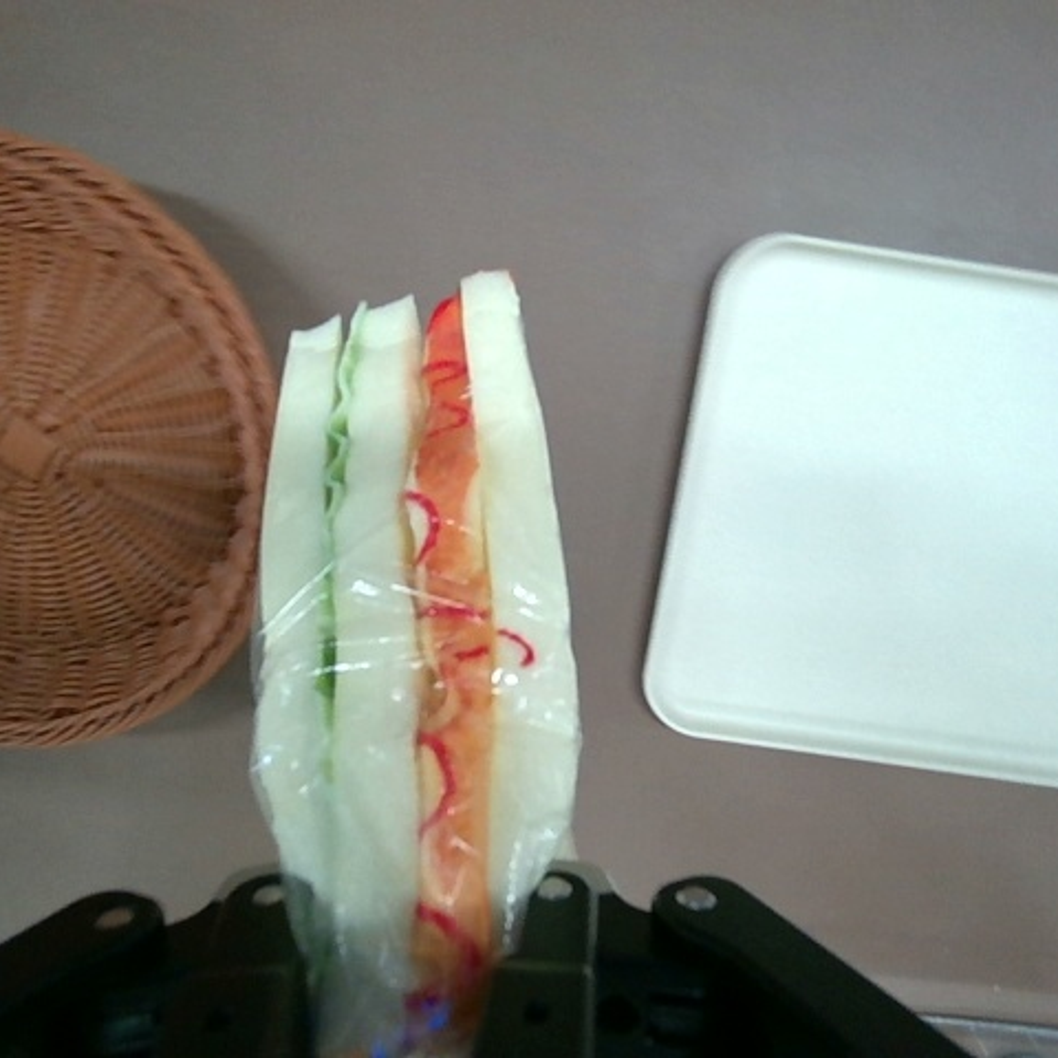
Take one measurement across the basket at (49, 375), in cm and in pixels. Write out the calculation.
Actual size ~ 28.3 cm
Edges: (47, 146), (47, 743)
Size in the image = 743 - 146 = 597 px
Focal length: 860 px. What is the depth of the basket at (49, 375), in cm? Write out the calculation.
Depth = focal length * actual size / size in the image = 860 * 28.3 / 597 = 40.8 cm
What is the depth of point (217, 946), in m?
0.10
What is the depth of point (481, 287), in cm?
17.6
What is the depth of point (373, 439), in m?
0.15
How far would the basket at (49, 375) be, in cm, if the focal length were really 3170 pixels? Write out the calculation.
Depth = focal length * actual size / size in the image = 3170 * 28.3 / 597 = 150.3 cm
